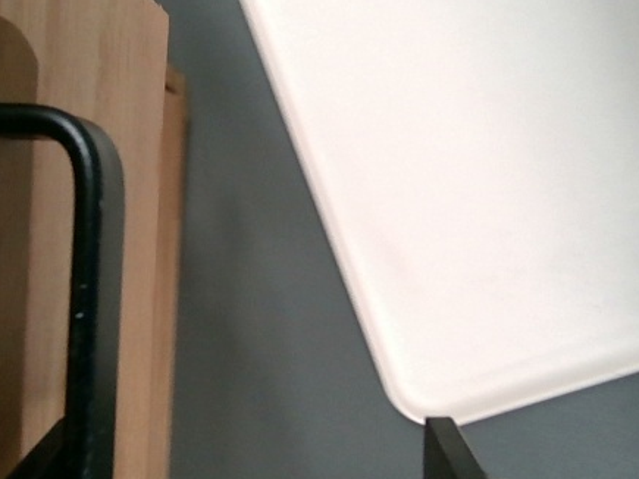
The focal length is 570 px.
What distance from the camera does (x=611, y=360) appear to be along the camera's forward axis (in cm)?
36.3

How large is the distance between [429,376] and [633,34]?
251mm

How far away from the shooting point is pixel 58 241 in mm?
180

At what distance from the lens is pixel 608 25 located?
1.180 ft

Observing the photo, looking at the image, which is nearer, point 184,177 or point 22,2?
point 22,2

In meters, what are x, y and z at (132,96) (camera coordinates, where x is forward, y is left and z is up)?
(0.240, 0.081, 0.062)

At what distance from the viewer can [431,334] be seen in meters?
0.381

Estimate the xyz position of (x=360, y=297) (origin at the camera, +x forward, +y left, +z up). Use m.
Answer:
(0.388, -0.027, -0.039)

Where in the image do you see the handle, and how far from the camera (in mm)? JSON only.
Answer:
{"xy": [91, 262], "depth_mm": 127}

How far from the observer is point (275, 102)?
0.396 meters

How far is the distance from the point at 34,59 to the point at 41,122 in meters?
0.042

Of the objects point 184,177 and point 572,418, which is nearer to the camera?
point 572,418

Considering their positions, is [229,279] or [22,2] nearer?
[22,2]

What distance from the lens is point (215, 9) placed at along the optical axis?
402 millimetres

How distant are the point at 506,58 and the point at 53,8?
0.931 ft

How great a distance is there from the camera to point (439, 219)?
0.378 metres

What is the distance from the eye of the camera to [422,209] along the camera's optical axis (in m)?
0.380

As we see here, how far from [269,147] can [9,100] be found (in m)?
0.250
